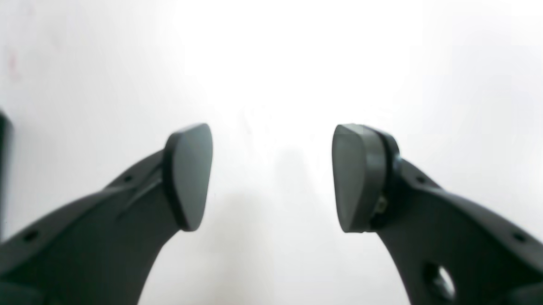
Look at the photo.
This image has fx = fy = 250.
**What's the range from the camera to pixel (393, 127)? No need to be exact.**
Roughly 170 millimetres.

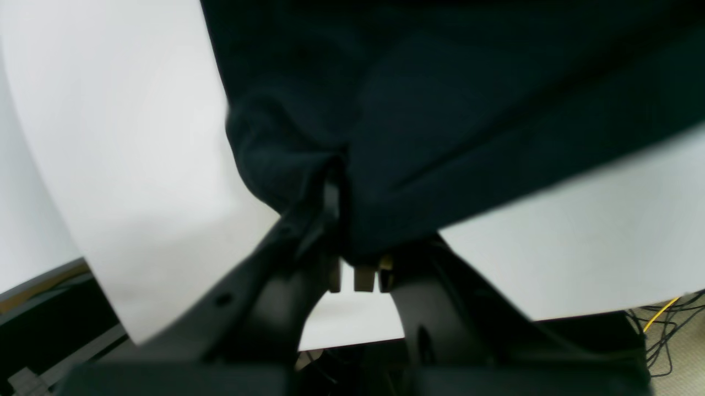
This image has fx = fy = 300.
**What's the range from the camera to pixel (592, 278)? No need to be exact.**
Roughly 150 millimetres.

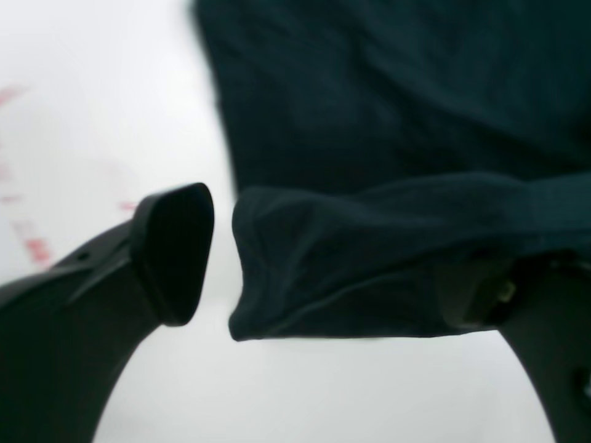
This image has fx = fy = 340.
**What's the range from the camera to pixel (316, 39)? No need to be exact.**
Roughly 200 millimetres.

